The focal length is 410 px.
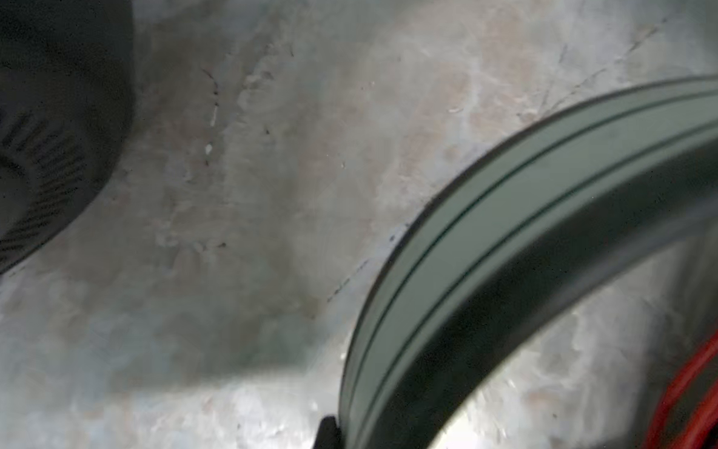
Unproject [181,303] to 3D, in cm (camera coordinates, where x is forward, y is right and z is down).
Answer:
(11.3, -5.0, 2.0)

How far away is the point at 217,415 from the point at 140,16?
0.105 metres

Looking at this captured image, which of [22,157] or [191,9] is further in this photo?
[191,9]

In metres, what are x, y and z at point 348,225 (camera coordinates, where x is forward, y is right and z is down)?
(0.118, -0.003, 0.000)

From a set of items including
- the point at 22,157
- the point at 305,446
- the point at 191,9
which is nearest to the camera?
the point at 22,157

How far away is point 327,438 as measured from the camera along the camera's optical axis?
0.081 m

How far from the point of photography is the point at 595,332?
136 mm

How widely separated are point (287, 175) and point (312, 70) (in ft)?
0.092

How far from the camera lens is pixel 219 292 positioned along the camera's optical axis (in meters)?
0.115

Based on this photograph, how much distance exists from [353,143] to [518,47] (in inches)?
2.23

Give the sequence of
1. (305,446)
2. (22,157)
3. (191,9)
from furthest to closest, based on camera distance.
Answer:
(305,446), (191,9), (22,157)

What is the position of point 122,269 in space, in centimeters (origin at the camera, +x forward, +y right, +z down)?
(11.0, -6.4, 1.1)

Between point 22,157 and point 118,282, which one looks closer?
point 22,157

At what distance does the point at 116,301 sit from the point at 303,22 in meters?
0.088

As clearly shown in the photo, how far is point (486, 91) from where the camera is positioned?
0.395 ft

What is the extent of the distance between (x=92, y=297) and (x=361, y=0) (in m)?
0.106

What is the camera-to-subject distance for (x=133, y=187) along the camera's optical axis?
0.108 meters

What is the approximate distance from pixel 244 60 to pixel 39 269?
0.246 feet

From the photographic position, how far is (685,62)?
0.426 ft

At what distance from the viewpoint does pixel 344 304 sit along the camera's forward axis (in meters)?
0.121

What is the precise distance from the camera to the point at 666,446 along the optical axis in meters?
0.144

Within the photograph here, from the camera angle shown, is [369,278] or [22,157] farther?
[369,278]

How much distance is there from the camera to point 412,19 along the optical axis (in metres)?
0.114
